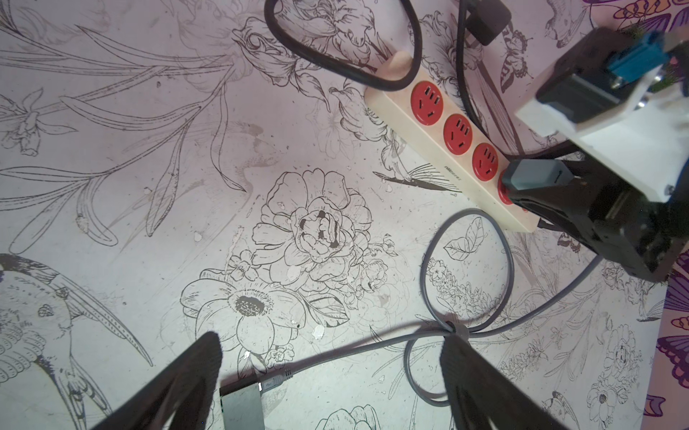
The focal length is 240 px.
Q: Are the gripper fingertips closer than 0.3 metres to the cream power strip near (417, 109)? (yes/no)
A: yes
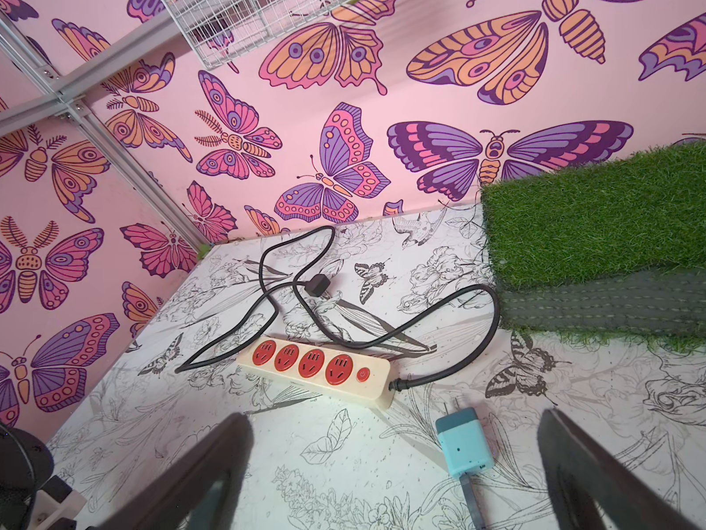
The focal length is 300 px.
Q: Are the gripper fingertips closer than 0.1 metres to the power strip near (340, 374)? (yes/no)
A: no
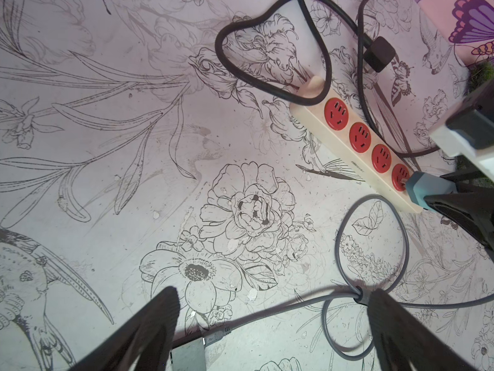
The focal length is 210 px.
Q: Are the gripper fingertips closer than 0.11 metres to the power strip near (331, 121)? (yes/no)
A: no
